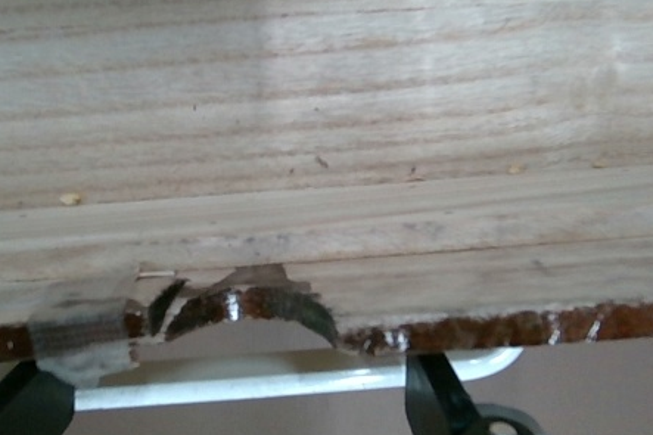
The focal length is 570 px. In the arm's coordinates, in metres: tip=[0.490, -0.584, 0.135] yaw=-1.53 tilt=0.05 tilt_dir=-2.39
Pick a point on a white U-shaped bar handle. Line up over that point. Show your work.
White U-shaped bar handle: at (241, 376)
Where the gripper would land: (242, 304)
Error right in the picture ≈ 0.000 m
Error up in the picture ≈ -0.007 m
Picture right, in the arm's axes = (cos(yaw), sin(yaw)) = (cos(-1.53), sin(-1.53)) = (0.041, -0.999)
Picture up, in the arm's axes = (-sin(yaw), cos(yaw)) = (0.999, 0.041)
Move = error right × picture right + error up × picture up = 0.000 × (0.041, -0.999) + (-0.007) × (0.999, 0.041) = (-0.007, 0.000) m
Target = tip + move = (0.490, -0.584) + (-0.007, 0.000) = (0.483, -0.584) m
Length of the move = √((-0.007)² + 0.000²) = 0.007 m
Lined up to begin with (within 0.02 m)? 0.007 < 0.02, so yes
